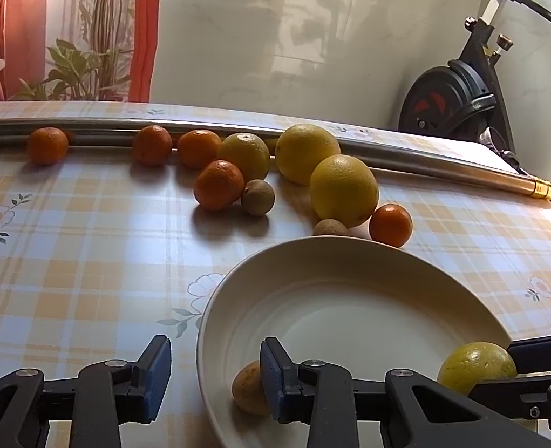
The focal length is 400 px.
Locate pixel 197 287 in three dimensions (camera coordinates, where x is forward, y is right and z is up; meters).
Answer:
(0.241, -0.047, -0.039)

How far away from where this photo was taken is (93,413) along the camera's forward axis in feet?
0.23

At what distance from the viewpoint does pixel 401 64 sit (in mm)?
1544

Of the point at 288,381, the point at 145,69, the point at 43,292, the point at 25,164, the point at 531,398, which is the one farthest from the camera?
the point at 145,69

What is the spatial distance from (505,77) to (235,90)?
3.453ft

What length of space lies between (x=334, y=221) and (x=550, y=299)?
0.785 ft

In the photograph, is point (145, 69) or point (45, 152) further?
point (145, 69)

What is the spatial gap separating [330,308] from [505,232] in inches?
11.16

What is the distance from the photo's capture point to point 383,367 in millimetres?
217

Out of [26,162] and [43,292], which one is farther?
[26,162]

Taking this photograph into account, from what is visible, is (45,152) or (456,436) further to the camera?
(45,152)

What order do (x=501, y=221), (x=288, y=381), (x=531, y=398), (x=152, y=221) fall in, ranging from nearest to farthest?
(x=288, y=381), (x=531, y=398), (x=152, y=221), (x=501, y=221)

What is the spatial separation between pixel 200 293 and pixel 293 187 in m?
0.17

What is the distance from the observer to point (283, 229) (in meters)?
0.31

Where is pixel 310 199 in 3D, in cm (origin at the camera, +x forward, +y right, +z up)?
(35.8, 3.1, 2.1)

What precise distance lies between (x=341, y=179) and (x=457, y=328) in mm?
139

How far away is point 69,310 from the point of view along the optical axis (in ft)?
0.66

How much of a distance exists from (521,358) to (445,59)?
1.68 m

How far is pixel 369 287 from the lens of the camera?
0.27 metres

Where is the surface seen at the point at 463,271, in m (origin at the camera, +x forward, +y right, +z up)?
(0.323, 0.165, -0.038)

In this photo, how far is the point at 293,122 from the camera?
527mm

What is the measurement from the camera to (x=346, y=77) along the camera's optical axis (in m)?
1.55

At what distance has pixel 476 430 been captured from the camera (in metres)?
0.07
